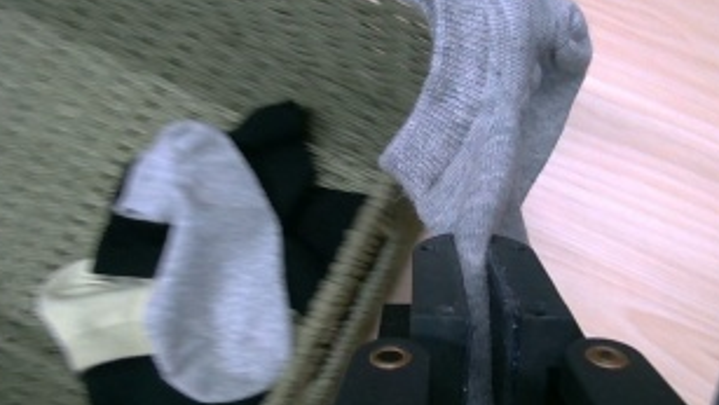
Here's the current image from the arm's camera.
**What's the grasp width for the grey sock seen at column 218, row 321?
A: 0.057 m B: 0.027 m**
A

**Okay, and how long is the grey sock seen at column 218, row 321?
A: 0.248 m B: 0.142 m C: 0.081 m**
B

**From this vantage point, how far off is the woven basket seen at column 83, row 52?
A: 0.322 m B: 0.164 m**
A

